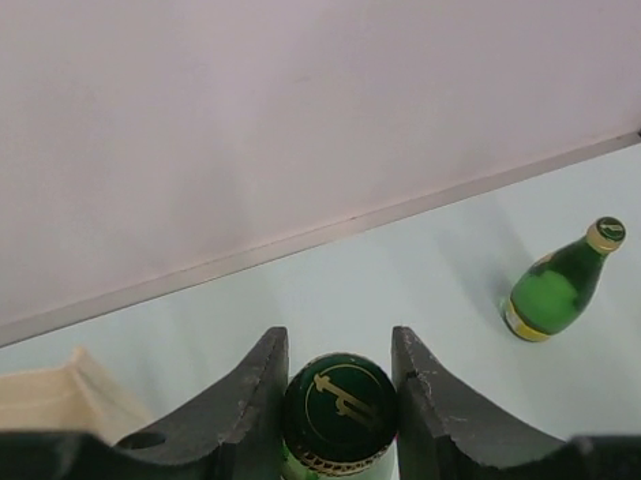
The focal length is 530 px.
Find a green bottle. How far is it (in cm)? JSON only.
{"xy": [554, 291], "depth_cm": 50.5}
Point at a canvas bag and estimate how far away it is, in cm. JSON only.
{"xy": [75, 396], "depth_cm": 29.3}
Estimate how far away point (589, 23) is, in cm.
51.7
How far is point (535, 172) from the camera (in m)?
0.703
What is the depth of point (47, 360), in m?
0.534
